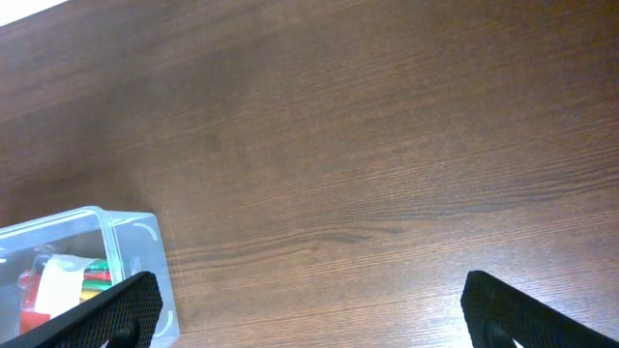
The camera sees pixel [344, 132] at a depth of 14.7 inches.
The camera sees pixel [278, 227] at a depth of 14.9 inches.
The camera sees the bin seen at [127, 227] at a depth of 13.3 inches.
